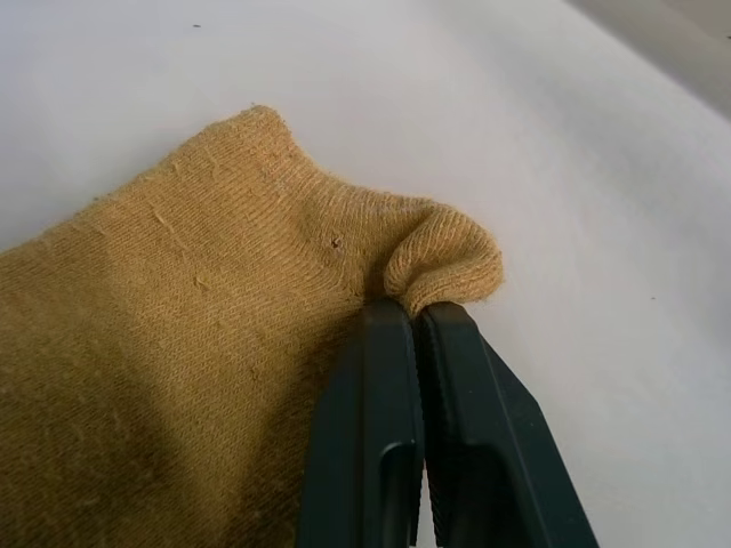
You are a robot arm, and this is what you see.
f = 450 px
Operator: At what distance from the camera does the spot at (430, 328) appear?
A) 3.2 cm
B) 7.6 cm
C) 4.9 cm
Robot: B
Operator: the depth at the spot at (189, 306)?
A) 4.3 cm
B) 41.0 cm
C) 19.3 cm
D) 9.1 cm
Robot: D
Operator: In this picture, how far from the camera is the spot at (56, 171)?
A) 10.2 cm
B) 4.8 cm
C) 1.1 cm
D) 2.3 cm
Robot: A
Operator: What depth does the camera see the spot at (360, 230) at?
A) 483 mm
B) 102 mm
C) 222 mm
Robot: B
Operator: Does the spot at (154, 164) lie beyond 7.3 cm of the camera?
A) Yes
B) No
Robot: A
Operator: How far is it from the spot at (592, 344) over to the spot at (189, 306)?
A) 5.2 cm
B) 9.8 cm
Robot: B
